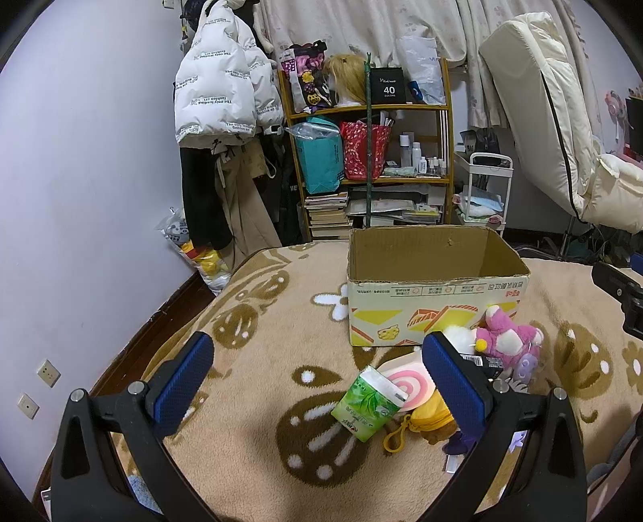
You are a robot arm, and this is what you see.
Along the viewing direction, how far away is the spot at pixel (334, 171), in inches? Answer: 39.5 in.
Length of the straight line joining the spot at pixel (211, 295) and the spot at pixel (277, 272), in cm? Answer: 90.6 cm.
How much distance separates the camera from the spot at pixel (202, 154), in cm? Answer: 85.7 cm.
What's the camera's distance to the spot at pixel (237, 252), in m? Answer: 1.150 m.
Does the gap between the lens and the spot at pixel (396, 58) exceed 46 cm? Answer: Yes.
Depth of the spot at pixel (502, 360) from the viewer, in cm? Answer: 23.7 cm.
